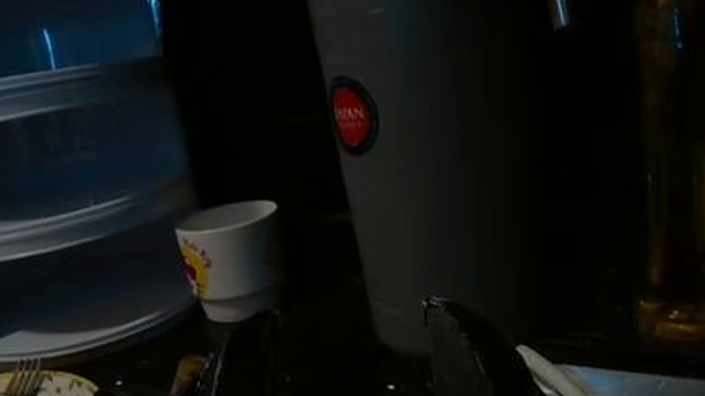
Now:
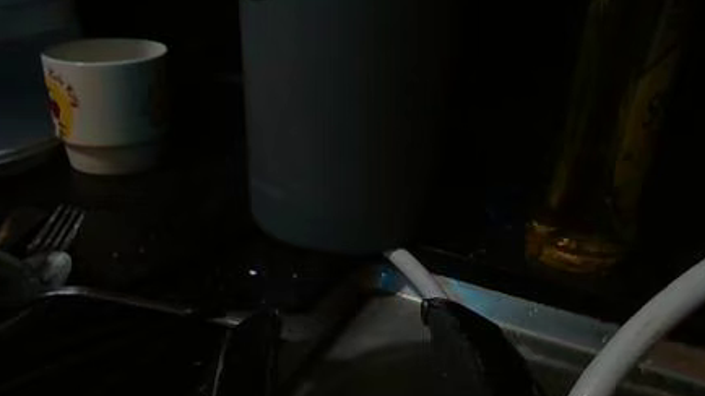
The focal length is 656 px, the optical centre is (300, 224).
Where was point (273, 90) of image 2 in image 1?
[381, 225]
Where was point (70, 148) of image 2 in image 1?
[207, 303]
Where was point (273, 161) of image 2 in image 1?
[391, 285]
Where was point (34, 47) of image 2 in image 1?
[167, 225]
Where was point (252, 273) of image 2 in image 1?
[391, 387]
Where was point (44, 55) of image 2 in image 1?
[178, 230]
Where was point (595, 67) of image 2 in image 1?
[661, 156]
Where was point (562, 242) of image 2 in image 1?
[673, 315]
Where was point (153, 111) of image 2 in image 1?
[274, 260]
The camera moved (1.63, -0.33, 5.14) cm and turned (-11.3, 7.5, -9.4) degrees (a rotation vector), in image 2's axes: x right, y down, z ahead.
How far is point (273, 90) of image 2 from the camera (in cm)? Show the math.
In image 1: (381, 225)
Lens distortion: small
With the camera's turn undone = (381, 225) rotated by (11.3, -7.5, 9.4) degrees = (305, 101)
Parallax in x = 305 - 273 = 32 px
Pixels from centre = 305 - 300 = 5 px
Depth = (focal length * move right - pixels from centre * move ahead) / parallax = (656 * 1.63 - 5 * 5.14) / 32 = (1069.28 - 25.7) / 32 = 1043.58 / 32 = 32.6 cm
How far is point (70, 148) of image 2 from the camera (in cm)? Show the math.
In image 1: (207, 303)
Lens distortion: small
With the camera's turn undone = (207, 303) rotated by (11.3, -7.5, 9.4) degrees = (116, 150)
Parallax in x = 116 - 70 = 46 px
Pixels from centre = 116 - 300 = -184 px
Depth = (focal length * move right - pixels from centre * move ahead) / parallax = (656 * 1.63 - (-184) * 5.14) / 46 = (1069.28 - (-945.76)) / 46 = 2015.04 / 46 = 43.8 cm
